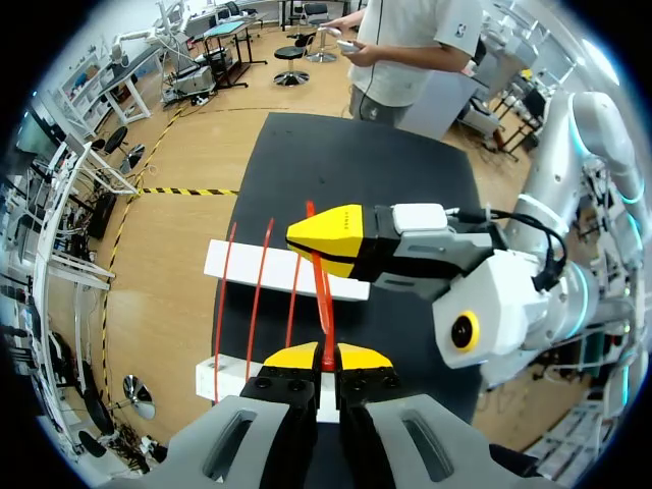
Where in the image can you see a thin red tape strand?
[325, 305]

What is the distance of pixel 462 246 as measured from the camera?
4.51 inches

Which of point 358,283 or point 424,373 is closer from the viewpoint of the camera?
point 358,283

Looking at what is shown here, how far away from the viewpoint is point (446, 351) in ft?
0.426

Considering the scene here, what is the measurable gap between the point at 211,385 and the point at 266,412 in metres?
0.326

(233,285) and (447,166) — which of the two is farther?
(447,166)

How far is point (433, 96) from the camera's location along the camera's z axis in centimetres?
114.6

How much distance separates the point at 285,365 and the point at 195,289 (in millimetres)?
1339

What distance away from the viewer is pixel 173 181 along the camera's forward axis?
129.9cm

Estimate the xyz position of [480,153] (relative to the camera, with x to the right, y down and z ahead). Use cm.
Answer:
(160.0, -105.6, 172.5)

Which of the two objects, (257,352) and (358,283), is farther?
(257,352)

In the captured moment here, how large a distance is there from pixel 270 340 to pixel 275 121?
0.593m

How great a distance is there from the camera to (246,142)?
143.8 cm

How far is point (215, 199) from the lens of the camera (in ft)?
4.244

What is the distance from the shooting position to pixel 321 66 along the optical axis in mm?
1849

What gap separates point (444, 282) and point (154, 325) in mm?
1627

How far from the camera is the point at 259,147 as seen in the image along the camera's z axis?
51.8 cm

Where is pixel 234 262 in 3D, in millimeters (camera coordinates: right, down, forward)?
(-157, 17, 329)
